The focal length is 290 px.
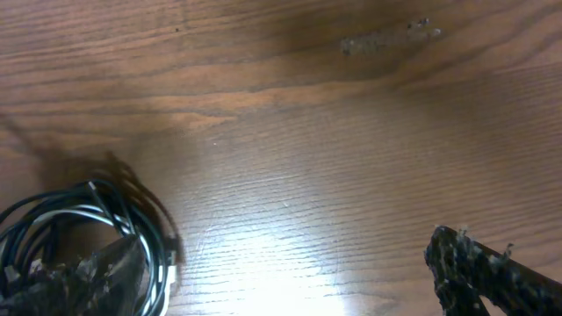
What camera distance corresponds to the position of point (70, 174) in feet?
0.840

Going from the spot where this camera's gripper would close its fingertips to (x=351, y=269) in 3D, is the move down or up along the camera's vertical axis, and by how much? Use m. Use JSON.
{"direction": "down", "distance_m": 0.064}

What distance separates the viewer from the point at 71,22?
25.1 cm

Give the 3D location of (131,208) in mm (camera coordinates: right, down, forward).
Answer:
(-128, 45, 247)

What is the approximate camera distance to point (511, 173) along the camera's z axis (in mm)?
239

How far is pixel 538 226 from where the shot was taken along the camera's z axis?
240 mm

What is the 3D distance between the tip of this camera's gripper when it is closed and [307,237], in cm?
16.0

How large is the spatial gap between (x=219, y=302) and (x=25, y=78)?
0.266m

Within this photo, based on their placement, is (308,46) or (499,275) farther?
(308,46)

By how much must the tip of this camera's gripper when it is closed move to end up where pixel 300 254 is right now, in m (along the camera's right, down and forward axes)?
(0.020, 0.051, 0.155)

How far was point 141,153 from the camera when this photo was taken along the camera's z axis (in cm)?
25.2

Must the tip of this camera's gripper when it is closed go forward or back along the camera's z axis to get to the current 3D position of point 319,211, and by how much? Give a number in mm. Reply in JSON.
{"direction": "forward", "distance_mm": 153}

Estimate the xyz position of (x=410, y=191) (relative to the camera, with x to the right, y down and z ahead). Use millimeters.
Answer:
(113, 30, 244)

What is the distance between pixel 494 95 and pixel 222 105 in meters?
0.231

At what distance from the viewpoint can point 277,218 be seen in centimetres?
25.0

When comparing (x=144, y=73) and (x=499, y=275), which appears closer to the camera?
(x=499, y=275)

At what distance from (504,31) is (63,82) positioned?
1.256 feet

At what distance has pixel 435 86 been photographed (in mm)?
239

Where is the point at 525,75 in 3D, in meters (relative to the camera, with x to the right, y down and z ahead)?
(0.206, -0.068, 0.235)

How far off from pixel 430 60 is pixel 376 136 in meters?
0.078

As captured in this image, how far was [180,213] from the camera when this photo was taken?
25.3 cm

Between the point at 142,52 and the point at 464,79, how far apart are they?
277mm

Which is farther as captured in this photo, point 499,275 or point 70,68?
point 70,68

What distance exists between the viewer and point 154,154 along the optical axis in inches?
9.92

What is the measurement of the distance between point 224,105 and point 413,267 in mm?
216
